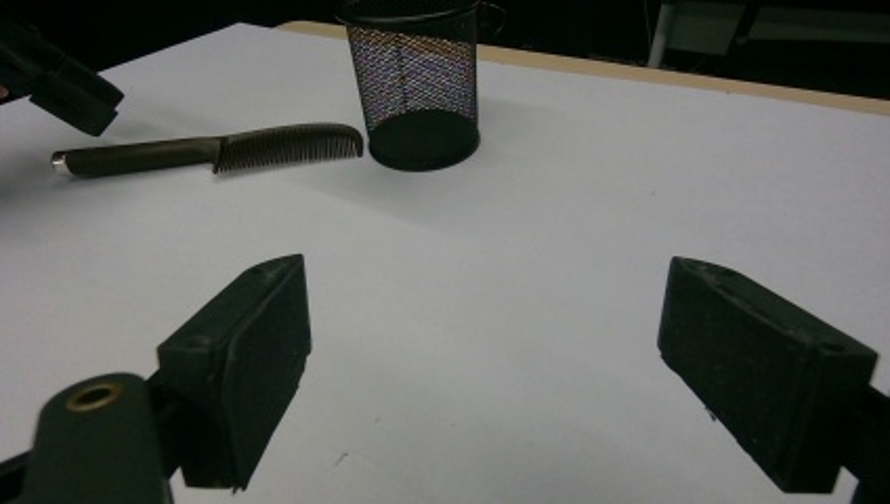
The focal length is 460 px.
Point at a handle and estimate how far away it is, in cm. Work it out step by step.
Location: (99, 162)
Edge pixels: (55, 166), (216, 150)
Size in pixels = √((216 - 55)² + (166 - 150)²) = 162 px
True size ≈ 11.4 cm
Distance from the camera = focal length × true size / size in pixels = 460 × 11.4 / 162 = 32.4 cm
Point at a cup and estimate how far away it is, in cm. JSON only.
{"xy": [412, 36], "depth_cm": 25.4}
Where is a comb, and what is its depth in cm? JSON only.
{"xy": [299, 143], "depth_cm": 33.7}
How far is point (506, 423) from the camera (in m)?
0.176
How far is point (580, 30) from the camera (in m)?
1.753
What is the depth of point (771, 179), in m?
0.280
